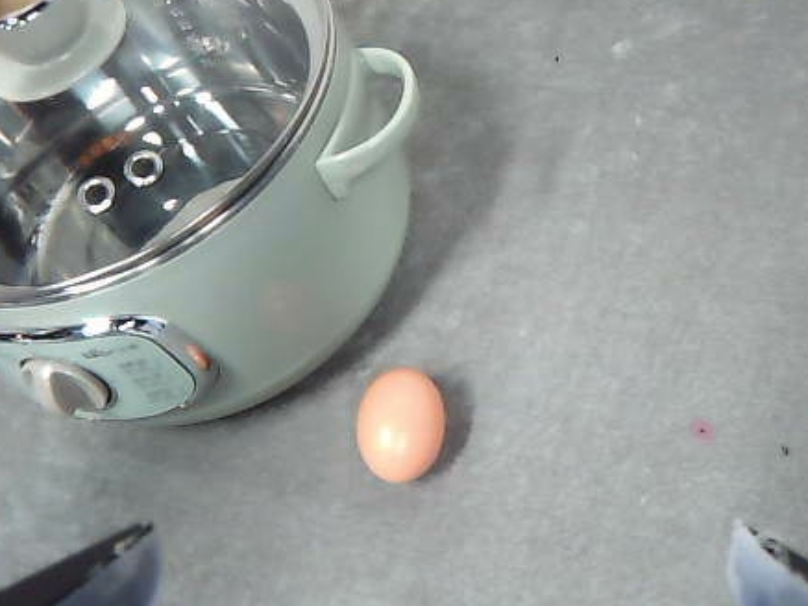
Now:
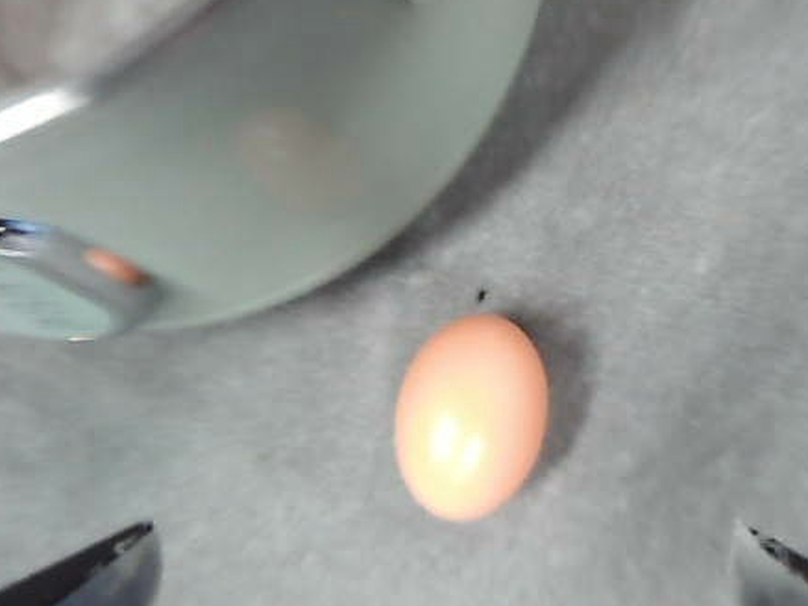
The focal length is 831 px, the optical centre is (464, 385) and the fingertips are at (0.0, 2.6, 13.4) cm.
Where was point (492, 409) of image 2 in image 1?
[412, 416]
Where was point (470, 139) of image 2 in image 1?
[382, 277]
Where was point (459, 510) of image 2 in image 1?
[398, 476]
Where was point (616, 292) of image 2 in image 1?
[478, 356]
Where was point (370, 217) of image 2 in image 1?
[327, 325]
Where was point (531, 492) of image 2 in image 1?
[445, 472]
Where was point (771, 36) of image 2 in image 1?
[540, 216]
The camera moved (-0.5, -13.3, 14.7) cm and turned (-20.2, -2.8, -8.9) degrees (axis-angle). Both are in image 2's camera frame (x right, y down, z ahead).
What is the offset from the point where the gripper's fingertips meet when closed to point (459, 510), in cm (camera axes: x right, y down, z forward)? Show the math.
Same point in image 1: (398, 476)
Lens distortion: small
With the camera's turn undone = (398, 476) rotated by (20.2, 2.8, 8.9) degrees = (448, 171)
Parallax in y = 171 - 510 = -339 px
Pixels from centre = 171 - 385 = -214 px
Depth = (focal length * move down - pixels from centre * move ahead) / parallax = (831 * (-13.3) - (-214) * 14.7) / (-339) = (-11052.3 - (-3145.8)) / (-339) = -7906.5 / (-339) = 23.3 cm
Right of the camera = (x - centre x) * depth / focal length = (459 - 464) * 23.3 / 831 = -0.1 cm
Down from the camera = (y - centre y) * depth / focal length = (510 - 385) * 23.3 / 831 = 3.5 cm
Offset = (right, down, depth) - fingertips = (-0.1, 3.5, 23.3) - (0.0, 2.6, 13.4) = (-0.1, 0.9, 9.9) cm
Would the fingertips close on that exact spot? no
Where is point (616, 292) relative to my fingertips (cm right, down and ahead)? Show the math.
Same point in image 1: (478, 356)
Lens distortion: small
With the camera's turn undone = (478, 356) rotated by (20.2, 2.8, 8.9) degrees = (551, 53)
Parallax in y = 53 - 292 = -239 px
Pixels from centre = 53 - 385 = -332 px
Depth = (focal length * move down - pixels from centre * move ahead) / parallax = (831 * (-13.3) - (-332) * 14.7) / (-239) = (-11052.3 - (-4880.4)) / (-239) = -6171.9 / (-239) = 25.8 cm
Right of the camera = (x - centre x) * depth / focal length = (616 - 464) * 25.8 / 831 = 4.7 cm
Down from the camera = (y - centre y) * depth / focal length = (292 - 385) * 25.8 / 831 = -2.9 cm
Offset = (right, down, depth) - fingertips = (4.7, -2.9, 25.8) - (0.0, 2.6, 13.4) = (4.7, -5.5, 12.4) cm
Would the fingertips close on that exact spot? no
